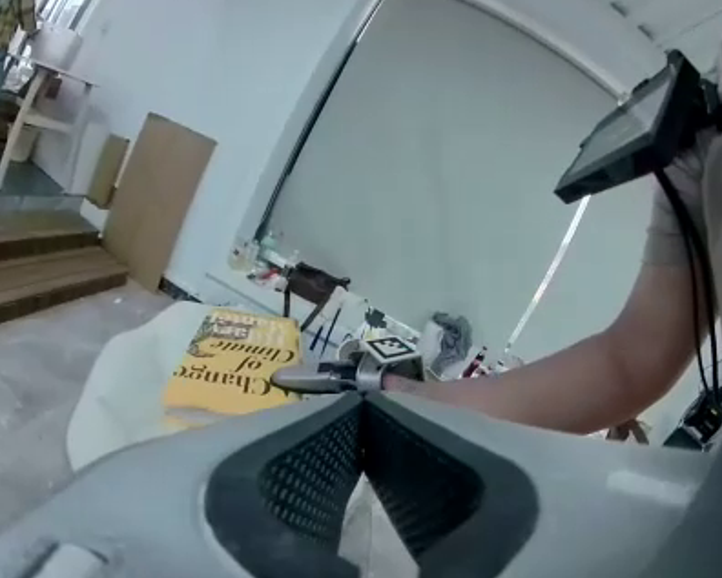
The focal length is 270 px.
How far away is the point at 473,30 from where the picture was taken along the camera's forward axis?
124.0 centimetres

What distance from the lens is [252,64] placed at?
4.109 feet

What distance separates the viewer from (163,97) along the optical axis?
1.33m

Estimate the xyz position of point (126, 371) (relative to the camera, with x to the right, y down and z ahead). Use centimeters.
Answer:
(-64.6, 24.1, 62.9)

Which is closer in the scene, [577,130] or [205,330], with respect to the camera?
[205,330]

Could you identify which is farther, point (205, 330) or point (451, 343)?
point (451, 343)

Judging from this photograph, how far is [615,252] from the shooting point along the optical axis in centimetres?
147.2

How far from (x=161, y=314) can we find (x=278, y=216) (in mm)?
1040

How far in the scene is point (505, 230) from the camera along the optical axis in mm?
1536

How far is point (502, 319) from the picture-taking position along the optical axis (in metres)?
1.67

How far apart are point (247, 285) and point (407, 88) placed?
1.53m

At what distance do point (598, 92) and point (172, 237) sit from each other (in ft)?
9.81

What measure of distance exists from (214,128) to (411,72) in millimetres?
1246

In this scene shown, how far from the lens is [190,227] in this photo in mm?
1508

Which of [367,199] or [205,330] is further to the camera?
[367,199]

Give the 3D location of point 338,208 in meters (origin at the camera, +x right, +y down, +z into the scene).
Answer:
(-0.141, -0.487, 1.621)

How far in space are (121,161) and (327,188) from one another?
1481 mm

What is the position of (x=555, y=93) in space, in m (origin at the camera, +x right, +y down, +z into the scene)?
(1.256, -1.233, 1.279)

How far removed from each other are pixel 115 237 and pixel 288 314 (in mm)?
1327

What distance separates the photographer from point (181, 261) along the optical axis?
156.6cm

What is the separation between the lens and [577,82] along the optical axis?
4.040ft
